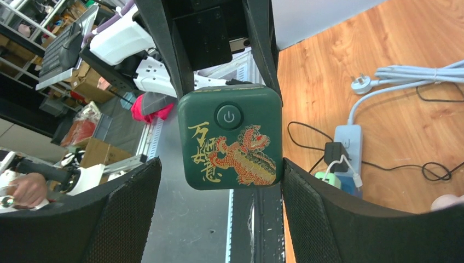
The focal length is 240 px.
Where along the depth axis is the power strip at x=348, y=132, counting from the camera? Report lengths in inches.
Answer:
16.6 inches
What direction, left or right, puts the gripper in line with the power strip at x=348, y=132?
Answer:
Right
